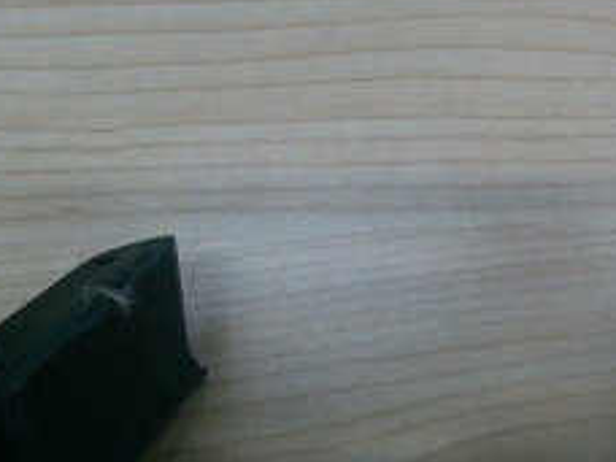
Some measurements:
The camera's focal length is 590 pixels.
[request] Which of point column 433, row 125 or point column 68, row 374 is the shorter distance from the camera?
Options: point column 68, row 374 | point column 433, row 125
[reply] point column 68, row 374
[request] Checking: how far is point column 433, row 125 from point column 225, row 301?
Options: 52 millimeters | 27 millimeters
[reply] 52 millimeters
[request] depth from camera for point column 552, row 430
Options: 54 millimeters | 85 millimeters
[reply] 85 millimeters
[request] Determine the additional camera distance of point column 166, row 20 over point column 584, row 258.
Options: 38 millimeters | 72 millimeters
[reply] 38 millimeters
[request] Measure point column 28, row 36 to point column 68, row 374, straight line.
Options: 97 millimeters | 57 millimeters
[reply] 97 millimeters
